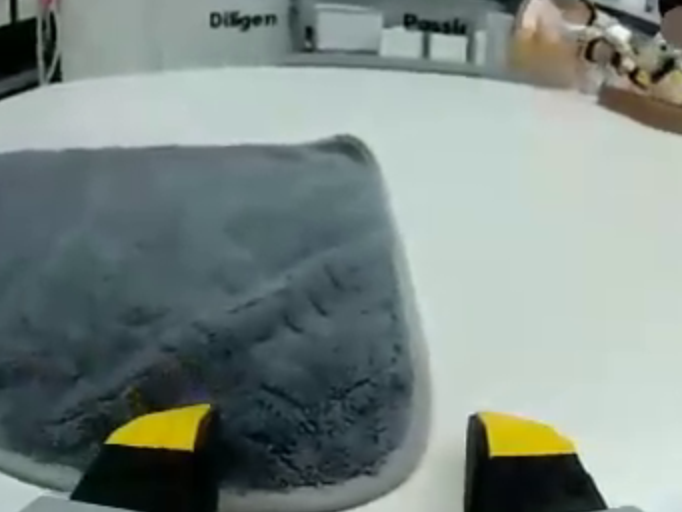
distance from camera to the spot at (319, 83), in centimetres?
Roughly 78.4 cm from the viewpoint.
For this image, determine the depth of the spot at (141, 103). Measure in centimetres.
60.8 cm.
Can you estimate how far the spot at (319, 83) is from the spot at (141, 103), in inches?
Best guess: 13.8 in.
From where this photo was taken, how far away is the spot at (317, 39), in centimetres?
I'd say 220.6 cm.
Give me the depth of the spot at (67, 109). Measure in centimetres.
It's 61.3 cm away.
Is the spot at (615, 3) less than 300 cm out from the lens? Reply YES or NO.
YES.
